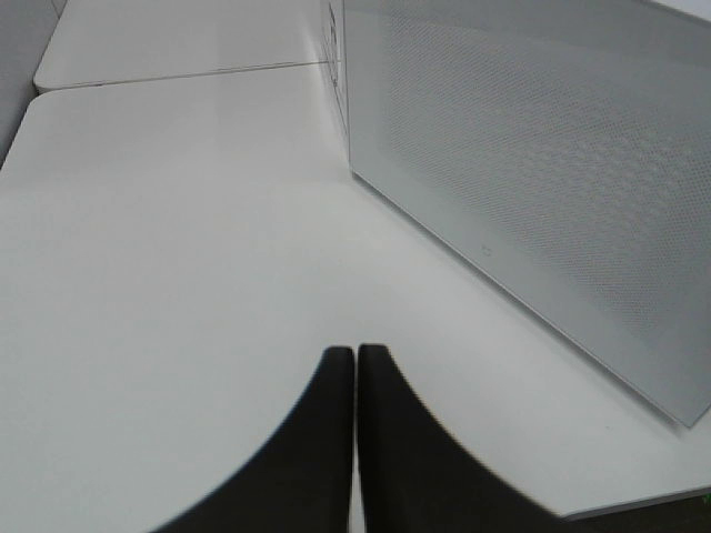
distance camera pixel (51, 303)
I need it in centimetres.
46.1 centimetres

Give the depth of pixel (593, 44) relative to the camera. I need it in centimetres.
28.2 centimetres

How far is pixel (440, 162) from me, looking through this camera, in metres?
0.425 metres

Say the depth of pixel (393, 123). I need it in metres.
0.454 metres

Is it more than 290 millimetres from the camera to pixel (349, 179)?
yes

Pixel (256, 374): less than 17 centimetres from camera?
no

